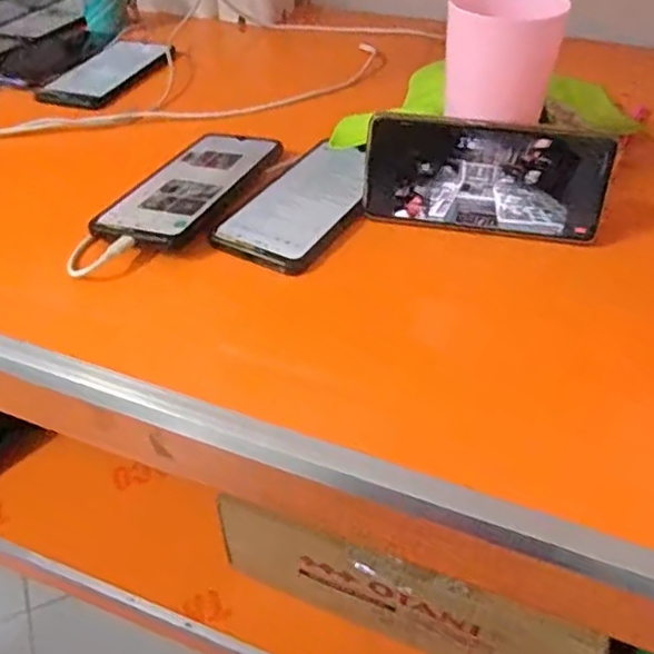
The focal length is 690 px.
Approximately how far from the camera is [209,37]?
2.899 ft

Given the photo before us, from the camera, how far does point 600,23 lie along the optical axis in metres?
0.965

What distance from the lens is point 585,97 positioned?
0.637 meters

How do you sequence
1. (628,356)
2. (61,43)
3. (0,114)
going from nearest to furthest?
(628,356), (0,114), (61,43)

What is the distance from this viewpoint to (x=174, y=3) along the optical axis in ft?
2.995

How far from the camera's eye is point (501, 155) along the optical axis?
18.92 inches

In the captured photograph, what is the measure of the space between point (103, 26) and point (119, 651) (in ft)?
3.163

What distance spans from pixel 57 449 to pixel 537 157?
100.5 centimetres

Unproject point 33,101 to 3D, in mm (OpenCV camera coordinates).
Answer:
(-299, -230, 705)

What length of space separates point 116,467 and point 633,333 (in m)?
0.954

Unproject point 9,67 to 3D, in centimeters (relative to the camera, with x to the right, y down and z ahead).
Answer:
(-36.6, -29.9, 79.7)

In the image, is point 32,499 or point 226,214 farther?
point 32,499

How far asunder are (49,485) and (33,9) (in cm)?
75.5

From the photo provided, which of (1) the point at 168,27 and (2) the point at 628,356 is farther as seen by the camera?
(1) the point at 168,27

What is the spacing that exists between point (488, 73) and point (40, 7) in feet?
2.365

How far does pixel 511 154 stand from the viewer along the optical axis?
47.9 centimetres

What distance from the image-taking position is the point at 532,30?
44.4cm

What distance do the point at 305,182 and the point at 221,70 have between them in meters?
0.431

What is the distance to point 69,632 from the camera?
1.173 m

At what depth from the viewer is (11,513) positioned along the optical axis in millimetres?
1180

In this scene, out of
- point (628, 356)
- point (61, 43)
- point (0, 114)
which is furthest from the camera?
point (61, 43)

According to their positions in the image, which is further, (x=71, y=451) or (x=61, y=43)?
(x=71, y=451)

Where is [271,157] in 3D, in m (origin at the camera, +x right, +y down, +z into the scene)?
(-0.046, -0.141, 0.577)
